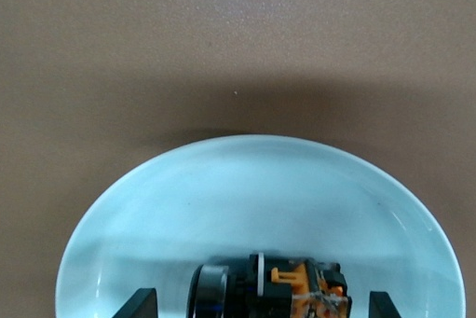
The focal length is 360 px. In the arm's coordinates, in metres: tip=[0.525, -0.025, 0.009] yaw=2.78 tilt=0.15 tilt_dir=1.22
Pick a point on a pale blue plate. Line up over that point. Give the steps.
Pale blue plate: at (210, 200)
Spot straight below the gripper: (266, 299)
Error right in the picture ≈ -0.024 m
Error up in the picture ≈ 0.044 m
Picture right, in the arm's axes = (cos(yaw), sin(yaw)) = (cos(2.78), sin(2.78)) = (-0.935, 0.354)
Picture up, in the arm's axes = (-sin(yaw), cos(yaw)) = (-0.354, -0.935)
Move = error right * picture right + error up * picture up = -0.024 * (-0.935, 0.354) + 0.044 * (-0.354, -0.935) = (0.007, -0.050) m
Goal = tip + move = (0.525, -0.025) + (0.007, -0.050) = (0.532, -0.075) m
Distance to move = sqrt(0.007^2 + (-0.050)^2) = 0.050 m
Already lined up (within 0.02 m)? 0.050 >= 0.02, so no
